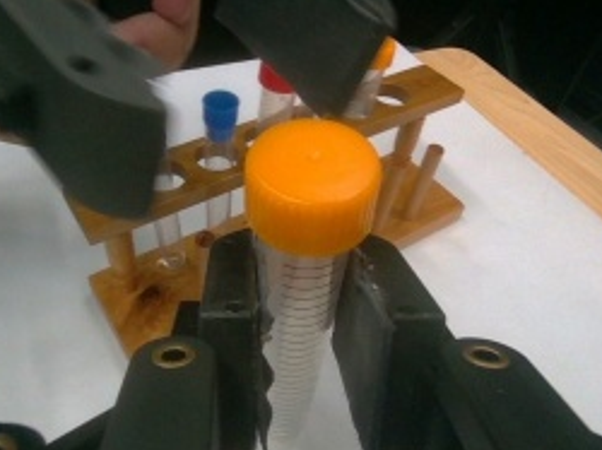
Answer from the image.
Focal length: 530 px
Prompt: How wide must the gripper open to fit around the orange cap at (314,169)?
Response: That'd be about 16 mm.

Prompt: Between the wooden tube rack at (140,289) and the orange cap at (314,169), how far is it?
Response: Somewhere around 239 mm.

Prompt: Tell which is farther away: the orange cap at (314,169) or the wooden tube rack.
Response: The wooden tube rack, by depth.

